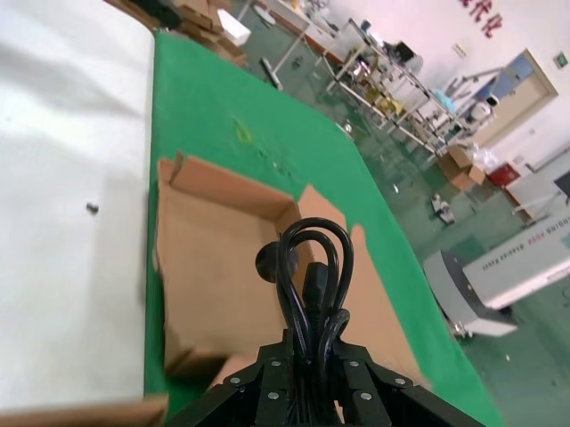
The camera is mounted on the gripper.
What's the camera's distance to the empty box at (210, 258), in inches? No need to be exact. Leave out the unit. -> 17
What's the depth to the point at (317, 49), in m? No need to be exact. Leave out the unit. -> 4.88
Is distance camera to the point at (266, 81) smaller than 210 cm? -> no
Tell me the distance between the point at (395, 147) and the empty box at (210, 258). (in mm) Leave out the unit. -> 4510
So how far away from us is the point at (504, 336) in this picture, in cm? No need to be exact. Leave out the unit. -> 291
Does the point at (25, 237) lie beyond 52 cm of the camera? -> no
